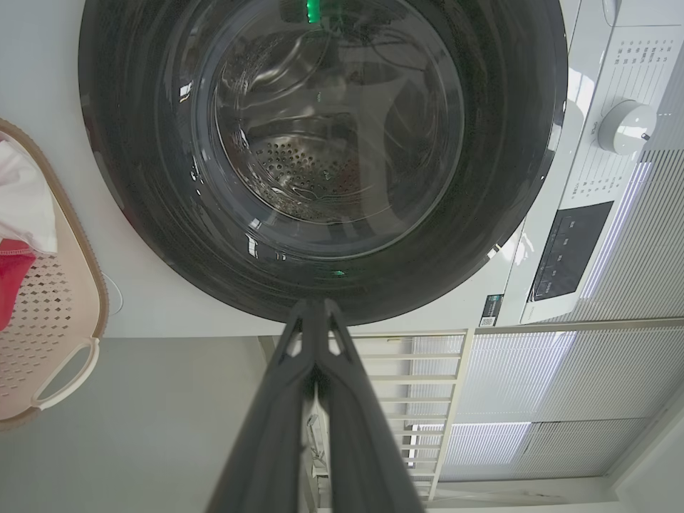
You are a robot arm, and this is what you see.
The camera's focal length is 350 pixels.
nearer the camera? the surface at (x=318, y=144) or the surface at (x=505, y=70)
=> the surface at (x=505, y=70)
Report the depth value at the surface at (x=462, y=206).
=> 433 millimeters
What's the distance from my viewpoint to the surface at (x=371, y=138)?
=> 437 millimeters
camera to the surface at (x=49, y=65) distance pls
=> 359 millimeters
